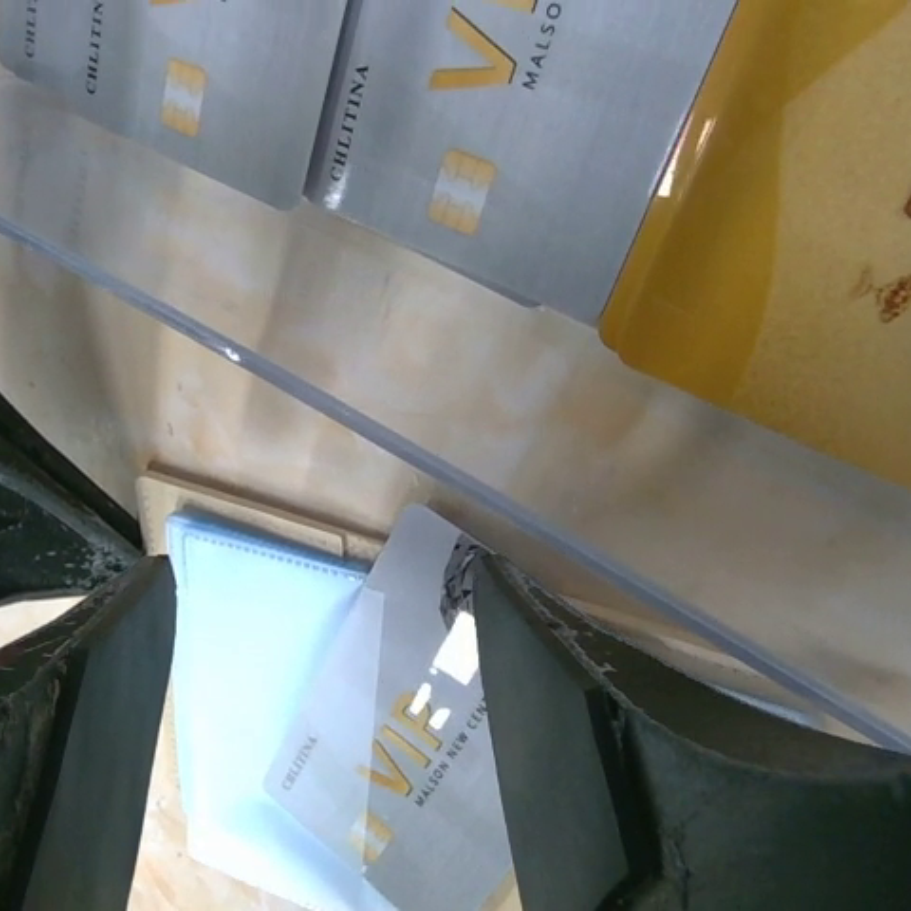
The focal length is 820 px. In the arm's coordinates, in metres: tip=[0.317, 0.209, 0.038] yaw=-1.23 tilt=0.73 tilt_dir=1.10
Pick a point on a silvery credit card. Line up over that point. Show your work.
Silvery credit card: pixel (509, 103)
Spot straight below the gripper: (386, 527)
Error right in the picture: about 0.026 m
Error up in the picture: about 0.079 m
Picture right, in the arm's axes = (cos(yaw), sin(yaw)) = (cos(-1.23), sin(-1.23)) = (0.334, -0.942)
Picture up, in the arm's axes = (-sin(yaw), cos(yaw)) = (0.942, 0.334)
Move = error right * picture right + error up * picture up = 0.026 * (0.334, -0.942) + 0.079 * (0.942, 0.334) = (0.083, 0.002) m
Target = tip + move = (0.317, 0.209) + (0.083, 0.002) = (0.400, 0.211) m
Length of the move = sqrt(0.083^2 + 0.002^2) = 0.083 m
Lined up already (within 0.02 m)? 0.083 >= 0.02, so no
